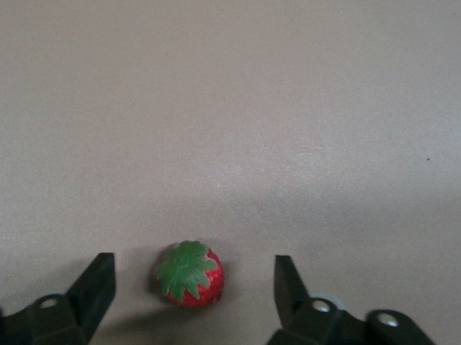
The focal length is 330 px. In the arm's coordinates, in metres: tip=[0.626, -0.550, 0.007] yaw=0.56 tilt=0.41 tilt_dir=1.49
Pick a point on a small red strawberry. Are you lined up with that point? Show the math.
Small red strawberry: at (191, 277)
Spot straight below the gripper: (194, 278)
Gap right in the picture ≈ -0.005 m
Gap up in the picture ≈ 0.002 m
Picture right, in the arm's axes = (cos(yaw), sin(yaw)) = (cos(0.56), sin(0.56)) = (0.847, 0.531)
Picture up, in the arm's axes = (-sin(yaw), cos(yaw)) = (-0.531, 0.847)
Move = gap right × picture right + gap up × picture up = -0.005 × (0.847, 0.531) + 0.002 × (-0.531, 0.847) = (-0.005, -0.001) m
Target = tip + move = (0.626, -0.550) + (-0.005, -0.001) = (0.621, -0.551) m
Length of the move = √((-0.005)² + (-0.001)²) = 0.005 m
Lined up (within 0.02 m)? 0.005 < 0.02, so yes
